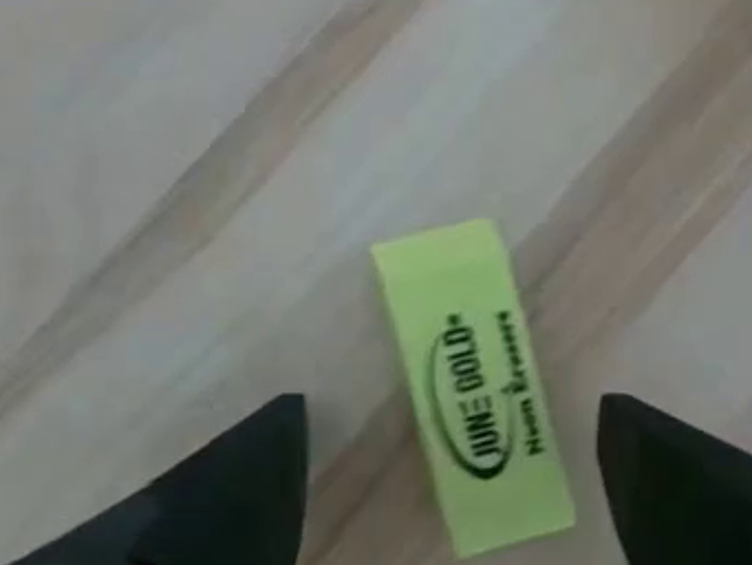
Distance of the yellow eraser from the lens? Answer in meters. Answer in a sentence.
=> That's 0.111 m.
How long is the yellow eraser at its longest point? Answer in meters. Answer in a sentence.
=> It comes to about 0.050 m.
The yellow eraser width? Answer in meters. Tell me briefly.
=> 0.019 m
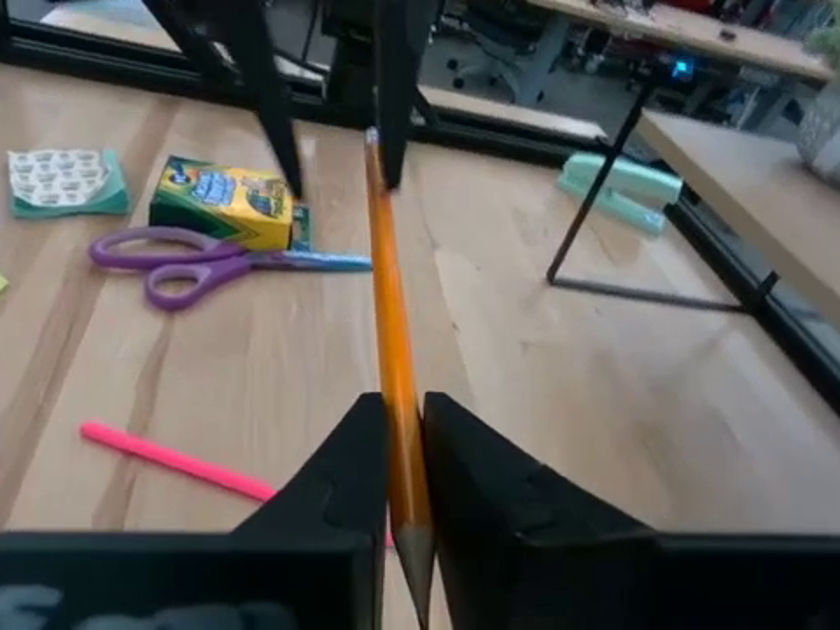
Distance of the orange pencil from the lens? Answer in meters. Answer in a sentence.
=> That's 0.088 m.
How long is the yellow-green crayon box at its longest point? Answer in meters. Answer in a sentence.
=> It comes to about 0.122 m.
